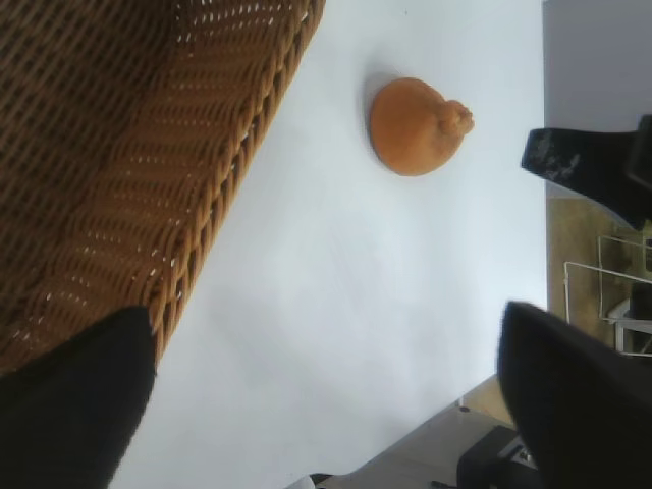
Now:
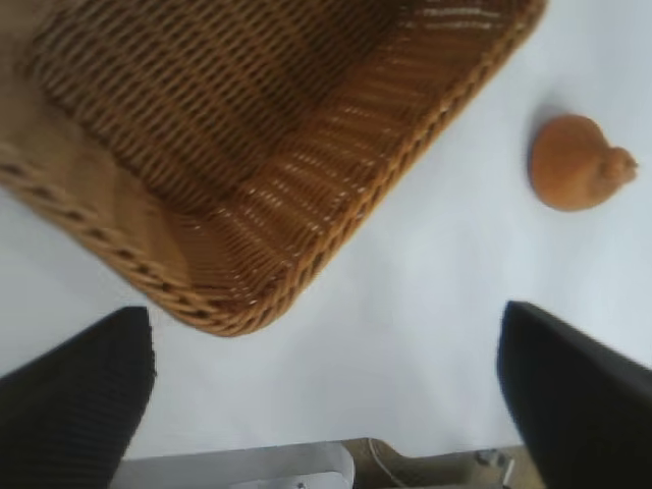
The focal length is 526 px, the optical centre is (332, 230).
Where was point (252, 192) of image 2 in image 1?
[48, 297]
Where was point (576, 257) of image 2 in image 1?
[447, 213]
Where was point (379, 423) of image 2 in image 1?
[306, 459]
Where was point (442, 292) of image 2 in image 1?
[328, 302]
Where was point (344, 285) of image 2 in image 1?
[217, 340]
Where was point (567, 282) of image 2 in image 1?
[447, 240]
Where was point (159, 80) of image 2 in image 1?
out of view
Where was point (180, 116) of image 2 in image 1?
out of view
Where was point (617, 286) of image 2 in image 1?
[494, 225]
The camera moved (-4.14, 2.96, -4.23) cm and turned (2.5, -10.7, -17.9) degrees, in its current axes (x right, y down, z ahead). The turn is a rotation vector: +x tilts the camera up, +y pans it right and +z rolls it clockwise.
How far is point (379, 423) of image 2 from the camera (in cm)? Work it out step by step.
Match in image 1: (306, 459)
Lens distortion: small
Without the rotation = (306, 459) rotated by (-2.5, 10.7, 17.9) degrees = (329, 481)
Disparity in y = 481 - 423 = 58 px
Pixels from centre = 481 - 230 = 251 px
Depth = (focal length × move down - pixels from centre × move ahead) / disparity = (526 × 2.96 - 251 × (-4.23)) / 58 = (1556.96 - (-1061.73)) / 58 = 2618.69 / 58 = 45.1 cm
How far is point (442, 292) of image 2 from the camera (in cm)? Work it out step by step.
Match in image 1: (328, 302)
Lens distortion: small
Without the rotation = (328, 302) rotated by (-2.5, 10.7, 17.9) degrees = (400, 337)
Disparity in y = 337 - 292 = 45 px
Pixels from centre = 337 - 230 = 107 px
Depth = (focal length × move down - pixels from centre × move ahead) / disparity = (526 × 2.96 - 107 × (-4.23)) / 45 = (1556.96 - (-452.61)) / 45 = 2009.57 / 45 = 44.7 cm
